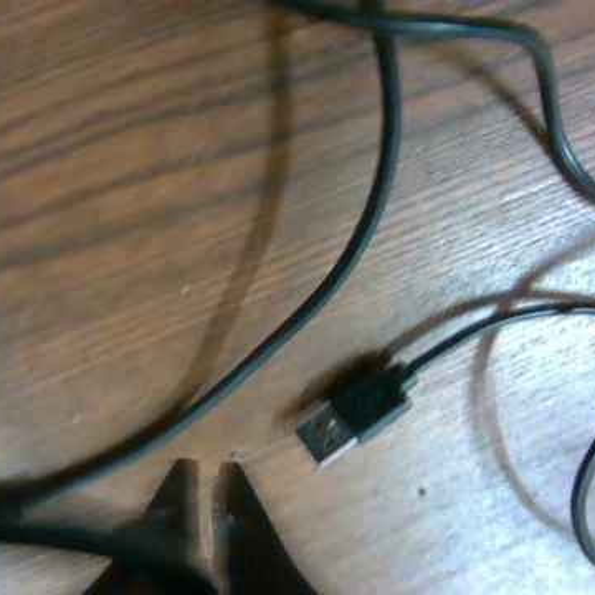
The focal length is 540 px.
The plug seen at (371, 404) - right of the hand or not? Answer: Yes.
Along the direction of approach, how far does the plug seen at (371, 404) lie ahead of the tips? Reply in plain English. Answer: In the pointing direction, the distance still to close between the jaws and the plug seen at (371, 404) is 4.4 cm.
